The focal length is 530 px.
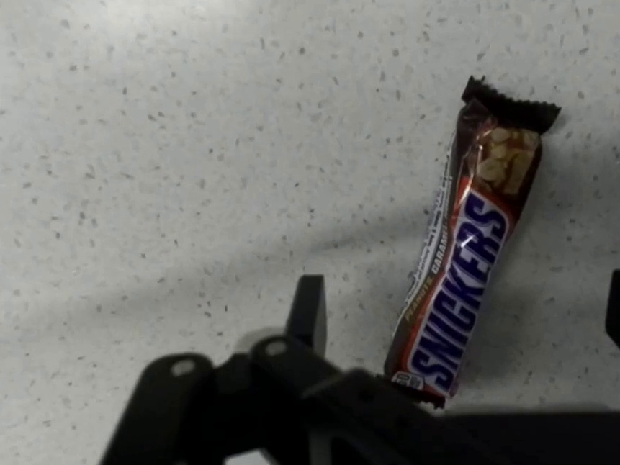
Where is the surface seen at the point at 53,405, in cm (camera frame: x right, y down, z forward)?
(-11.4, 7.8, 25.0)

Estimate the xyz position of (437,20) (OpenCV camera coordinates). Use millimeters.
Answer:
(46, -77, 186)

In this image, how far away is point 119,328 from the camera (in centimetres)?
23.5

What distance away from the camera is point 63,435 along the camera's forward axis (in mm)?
253

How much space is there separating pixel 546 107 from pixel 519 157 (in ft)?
0.06

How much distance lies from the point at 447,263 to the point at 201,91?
113 mm

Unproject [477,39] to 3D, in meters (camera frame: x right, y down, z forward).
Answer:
(0.061, -0.070, 0.186)

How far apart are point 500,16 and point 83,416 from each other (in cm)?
24.3

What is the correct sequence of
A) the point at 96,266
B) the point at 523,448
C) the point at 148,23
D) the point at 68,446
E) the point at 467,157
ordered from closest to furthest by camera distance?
the point at 523,448, the point at 467,157, the point at 148,23, the point at 96,266, the point at 68,446

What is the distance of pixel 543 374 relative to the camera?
0.21 m

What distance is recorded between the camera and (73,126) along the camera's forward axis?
0.707 ft

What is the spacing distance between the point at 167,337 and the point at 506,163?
0.16 metres

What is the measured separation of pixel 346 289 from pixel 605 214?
10.7 centimetres

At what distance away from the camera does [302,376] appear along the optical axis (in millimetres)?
102

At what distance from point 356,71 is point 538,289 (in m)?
0.11

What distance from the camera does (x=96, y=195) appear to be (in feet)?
0.73

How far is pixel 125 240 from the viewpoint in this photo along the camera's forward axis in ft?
0.74

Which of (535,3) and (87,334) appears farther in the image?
(87,334)

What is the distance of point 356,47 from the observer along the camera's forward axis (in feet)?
0.63

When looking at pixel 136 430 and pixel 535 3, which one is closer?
pixel 136 430

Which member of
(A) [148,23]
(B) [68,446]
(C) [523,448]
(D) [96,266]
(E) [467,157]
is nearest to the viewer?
(C) [523,448]

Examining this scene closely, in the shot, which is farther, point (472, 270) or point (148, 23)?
point (148, 23)

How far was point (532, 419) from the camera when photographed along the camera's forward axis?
8.8 centimetres
